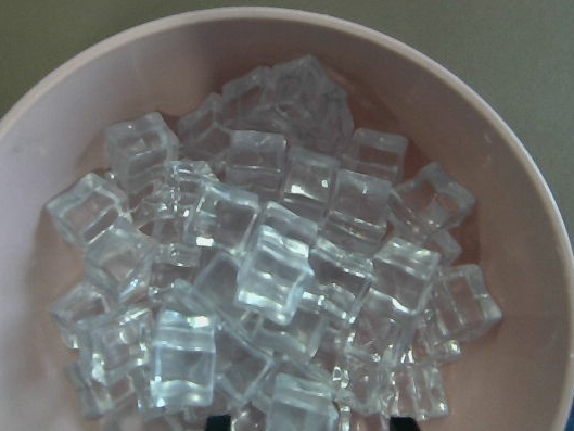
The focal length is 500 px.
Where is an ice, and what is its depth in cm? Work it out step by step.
Position in the image: (86, 210)
Endpoints: (57, 229), (118, 187)
Span in the image = √((118 − 57)² + (229 − 187)²) = 74 px
Physical span ≈ 2.9 cm
Distance from the camera = focal length × physical span ÷ span in the image = 500 × 2.9 ÷ 74 = 19.6 cm
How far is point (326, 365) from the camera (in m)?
0.196
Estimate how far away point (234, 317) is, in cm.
19.0
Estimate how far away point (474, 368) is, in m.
0.196
